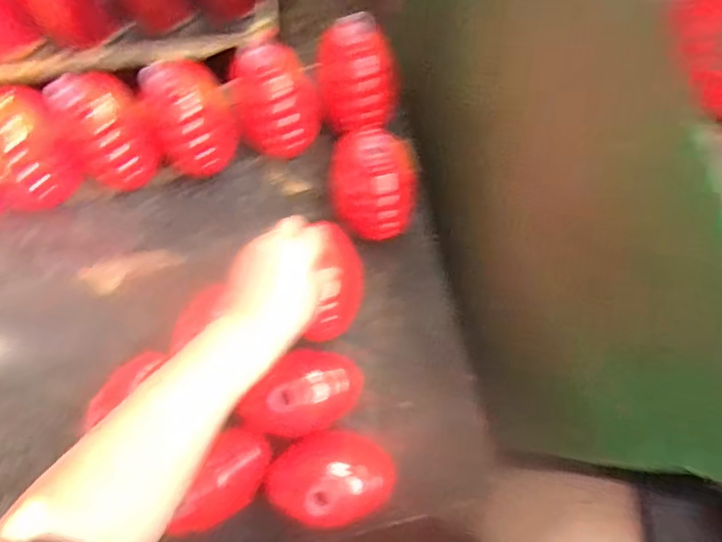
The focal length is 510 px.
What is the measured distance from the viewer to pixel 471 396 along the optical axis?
668 mm

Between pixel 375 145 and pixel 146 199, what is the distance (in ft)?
1.117

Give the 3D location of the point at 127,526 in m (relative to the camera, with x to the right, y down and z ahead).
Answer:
(-0.149, 0.163, 0.328)

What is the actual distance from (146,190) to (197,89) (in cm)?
17.2

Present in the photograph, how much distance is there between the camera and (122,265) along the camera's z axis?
0.702m

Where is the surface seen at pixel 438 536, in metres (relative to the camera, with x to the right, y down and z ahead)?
(0.095, 0.326, 0.630)

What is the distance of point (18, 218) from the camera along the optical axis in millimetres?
681

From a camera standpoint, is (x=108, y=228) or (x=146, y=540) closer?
(x=146, y=540)

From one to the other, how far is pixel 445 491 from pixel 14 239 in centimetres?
65.5

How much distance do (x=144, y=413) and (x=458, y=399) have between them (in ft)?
1.369

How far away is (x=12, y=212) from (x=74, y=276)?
0.364ft

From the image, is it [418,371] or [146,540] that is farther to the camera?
[418,371]

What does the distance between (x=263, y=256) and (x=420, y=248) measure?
0.290 metres

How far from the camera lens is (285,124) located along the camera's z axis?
0.627 meters

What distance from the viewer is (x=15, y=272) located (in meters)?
0.695

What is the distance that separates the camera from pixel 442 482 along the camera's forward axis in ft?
2.129

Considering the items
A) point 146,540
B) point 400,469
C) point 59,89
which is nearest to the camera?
point 146,540

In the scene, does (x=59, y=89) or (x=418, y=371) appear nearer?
(x=59, y=89)

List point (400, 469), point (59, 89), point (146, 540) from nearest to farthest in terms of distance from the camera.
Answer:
1. point (146, 540)
2. point (59, 89)
3. point (400, 469)

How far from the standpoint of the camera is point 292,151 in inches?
26.04

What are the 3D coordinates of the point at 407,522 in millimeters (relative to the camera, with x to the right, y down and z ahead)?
(58, 313, 638)

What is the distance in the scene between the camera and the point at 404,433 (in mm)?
664

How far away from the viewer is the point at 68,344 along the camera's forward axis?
697 mm
